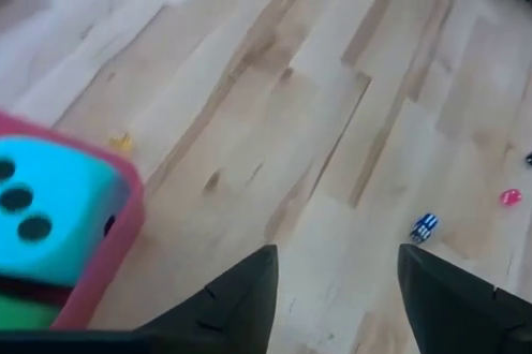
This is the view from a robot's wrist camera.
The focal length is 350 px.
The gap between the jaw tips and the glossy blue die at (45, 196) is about 7in.
